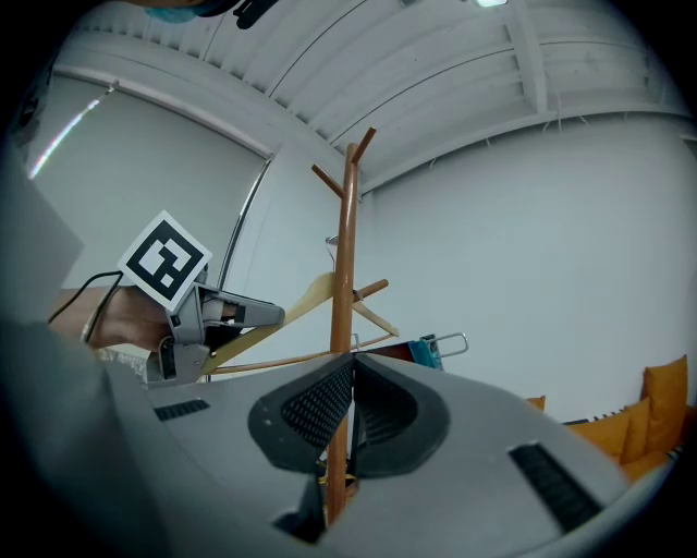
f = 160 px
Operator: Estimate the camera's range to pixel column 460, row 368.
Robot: about 83.4 cm
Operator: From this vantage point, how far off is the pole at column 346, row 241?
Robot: about 28.8 cm
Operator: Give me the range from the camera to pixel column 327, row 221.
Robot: about 136.5 cm
